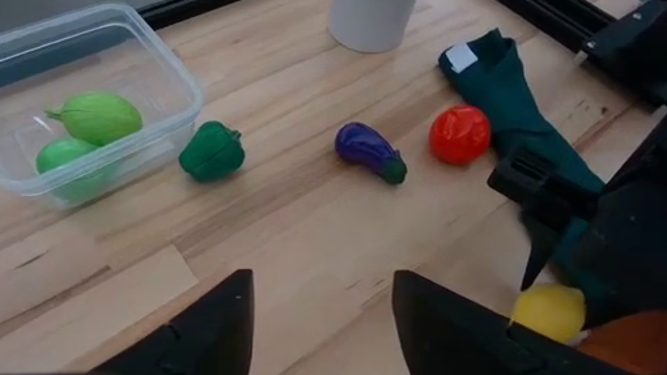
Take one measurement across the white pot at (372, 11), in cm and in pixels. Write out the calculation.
True span ≈ 9.0 cm
Edge pixels: (330, 16), (410, 16)
Span in pixels = 410 − 330 = 80 px
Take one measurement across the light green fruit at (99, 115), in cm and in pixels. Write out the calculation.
True span ≈ 5.8 cm
Edge pixels: (66, 130), (130, 102)
Span in pixels = √((130 − 66)² + (130 − 102)²) = 70 px
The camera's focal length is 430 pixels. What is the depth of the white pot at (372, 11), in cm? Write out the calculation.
Distance = focal length × true span / span in pixels = 430 × 9.0 / 80 = 48.4 cm
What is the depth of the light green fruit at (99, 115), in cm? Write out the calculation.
Distance = focal length × true span / span in pixels = 430 × 5.8 / 70 = 35.6 cm
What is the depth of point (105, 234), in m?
0.352
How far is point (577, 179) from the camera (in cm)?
40.7
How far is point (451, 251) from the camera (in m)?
0.371
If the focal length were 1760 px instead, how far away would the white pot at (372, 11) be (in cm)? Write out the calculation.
Distance = focal length × true span / span in pixels = 1760 × 9.0 / 80 = 198.0 cm
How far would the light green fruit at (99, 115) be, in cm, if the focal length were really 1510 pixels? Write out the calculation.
Distance = focal length × true span / span in pixels = 1510 × 5.8 / 70 = 125.1 cm
